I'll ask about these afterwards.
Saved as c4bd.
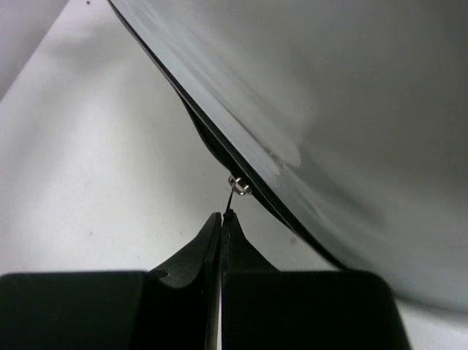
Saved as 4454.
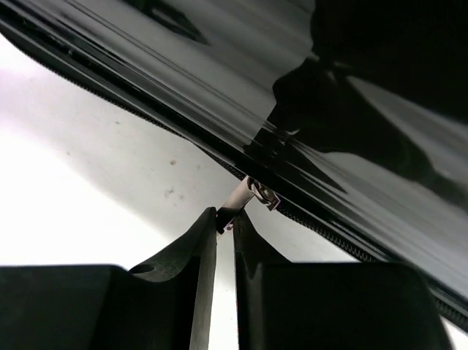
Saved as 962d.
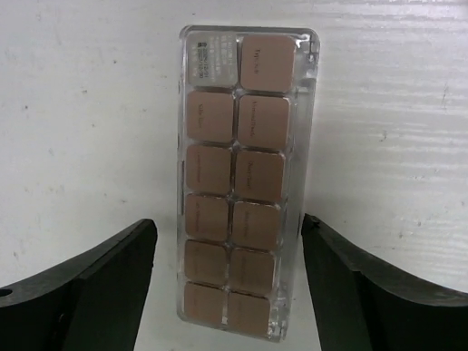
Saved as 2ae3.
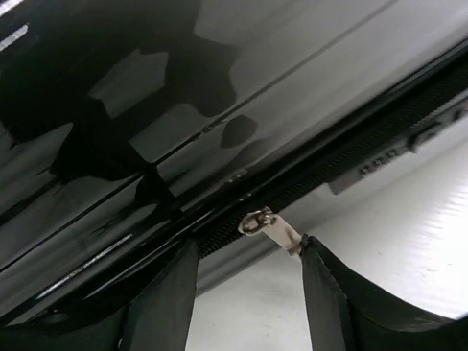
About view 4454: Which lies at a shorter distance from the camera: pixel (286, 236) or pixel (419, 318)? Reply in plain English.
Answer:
The closer one is pixel (419, 318).
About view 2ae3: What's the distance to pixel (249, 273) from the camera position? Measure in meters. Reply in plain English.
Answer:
Estimated at 0.273 m.
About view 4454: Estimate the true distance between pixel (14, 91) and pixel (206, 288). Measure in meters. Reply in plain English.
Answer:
Around 0.318 m.
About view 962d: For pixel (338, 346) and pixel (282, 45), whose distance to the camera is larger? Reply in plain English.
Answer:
Pixel (282, 45) is farther.
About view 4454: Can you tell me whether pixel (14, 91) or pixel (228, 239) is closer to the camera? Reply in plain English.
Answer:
That would be pixel (228, 239).
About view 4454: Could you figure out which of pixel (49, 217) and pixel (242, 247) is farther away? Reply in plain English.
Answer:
Farther: pixel (49, 217)
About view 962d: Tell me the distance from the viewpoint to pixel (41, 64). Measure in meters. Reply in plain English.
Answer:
Estimated at 0.168 m.
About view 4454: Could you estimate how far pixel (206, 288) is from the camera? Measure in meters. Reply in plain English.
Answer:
Close to 0.102 m.
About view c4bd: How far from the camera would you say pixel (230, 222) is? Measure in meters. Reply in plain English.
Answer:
0.119 m from the camera.
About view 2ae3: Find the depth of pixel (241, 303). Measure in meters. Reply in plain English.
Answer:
Roughly 0.268 m.
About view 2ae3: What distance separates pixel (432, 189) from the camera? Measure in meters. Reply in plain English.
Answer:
0.238 m or so.
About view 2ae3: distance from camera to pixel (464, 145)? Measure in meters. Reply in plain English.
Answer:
Estimated at 0.238 m.
